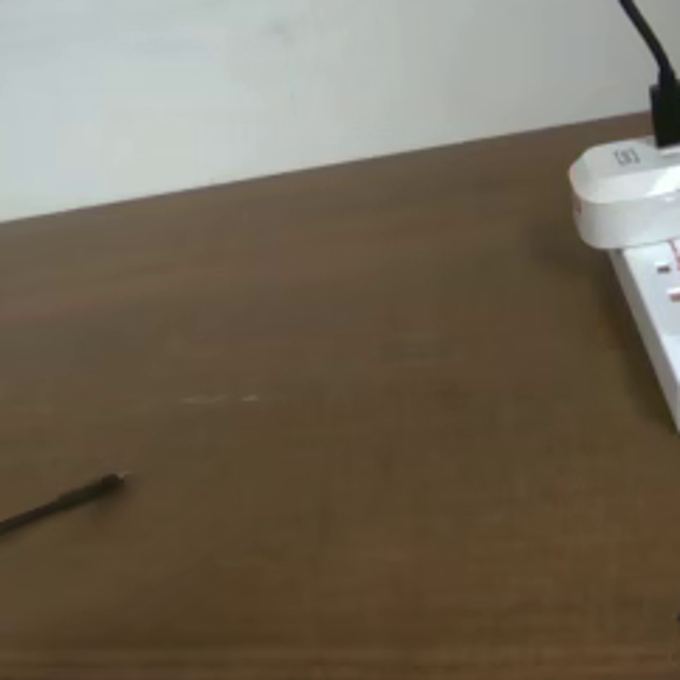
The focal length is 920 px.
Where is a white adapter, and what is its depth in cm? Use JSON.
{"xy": [656, 196], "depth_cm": 39.3}
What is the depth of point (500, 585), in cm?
29.9
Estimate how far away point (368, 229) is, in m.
0.537
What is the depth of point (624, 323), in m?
0.405
